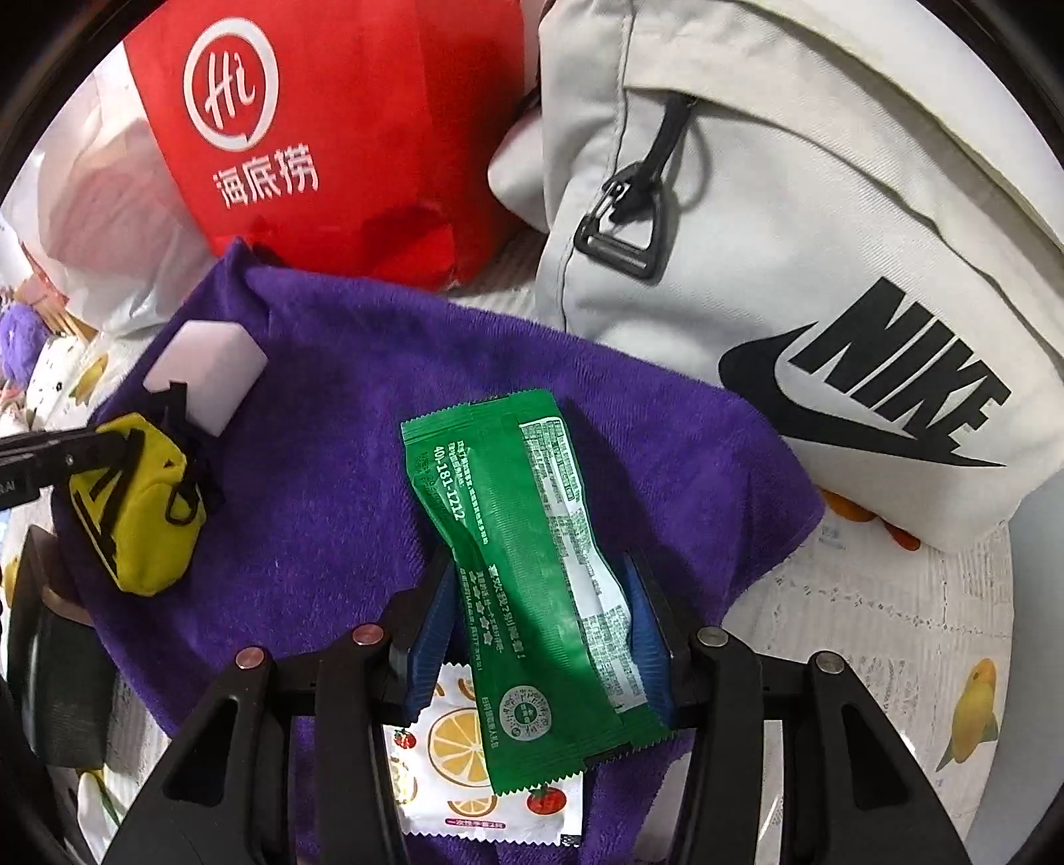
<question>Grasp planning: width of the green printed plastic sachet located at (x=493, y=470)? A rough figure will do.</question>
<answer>Roughly 4 centimetres.</answer>
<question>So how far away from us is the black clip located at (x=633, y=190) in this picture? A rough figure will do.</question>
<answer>Looks like 11 centimetres.</answer>
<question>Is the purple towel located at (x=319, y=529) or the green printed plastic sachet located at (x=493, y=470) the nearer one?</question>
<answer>Closer: the green printed plastic sachet</answer>
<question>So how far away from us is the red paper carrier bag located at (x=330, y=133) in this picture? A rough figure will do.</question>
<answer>Roughly 12 centimetres from the viewpoint.</answer>
